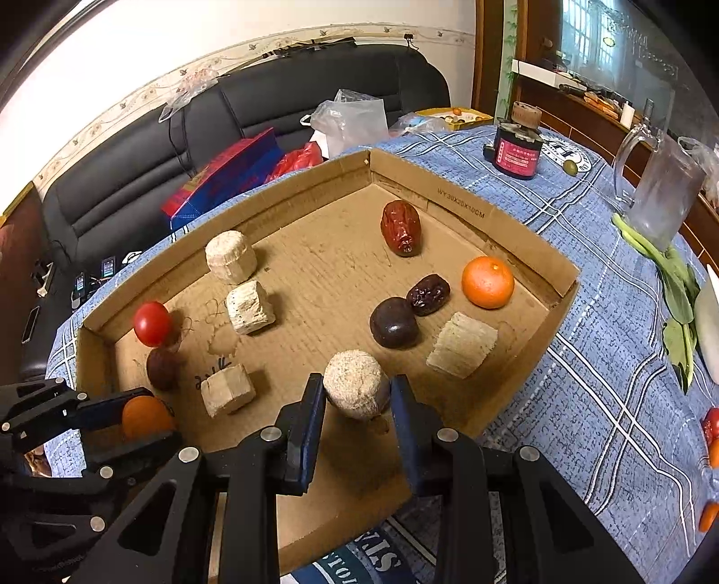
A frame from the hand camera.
What is the distance between the sofa at <279, 103> and the red date at <400, 227>, measured point to point?
(A) 281.7 centimetres (B) 159.6 centimetres (C) 90.4 centimetres
Answer: (C) 90.4 centimetres
How far away does the red date at <400, 227> sit from the point where this was shot?
(A) 33.9 centimetres (B) 66.3 centimetres (C) 17.3 centimetres (D) 129.7 centimetres
Answer: (C) 17.3 centimetres
How far is the dark plum at <393, 322> from the round pale cake at <357, 384>?
(A) 4.2 centimetres (B) 8.8 centimetres (C) 12.9 centimetres (D) 6.1 centimetres
Answer: (A) 4.2 centimetres
Now find how far the cardboard tray at <494, 233> is from the point at <369, 96>.
(A) 134.4 centimetres (B) 456.2 centimetres (C) 247.6 centimetres (D) 72.9 centimetres
Answer: (D) 72.9 centimetres
Between the point at <365, 113> and the point at <147, 225>, what's the distance?
(A) 53.1 centimetres (B) 123.2 centimetres (C) 80.9 centimetres (D) 34.9 centimetres
Answer: (C) 80.9 centimetres
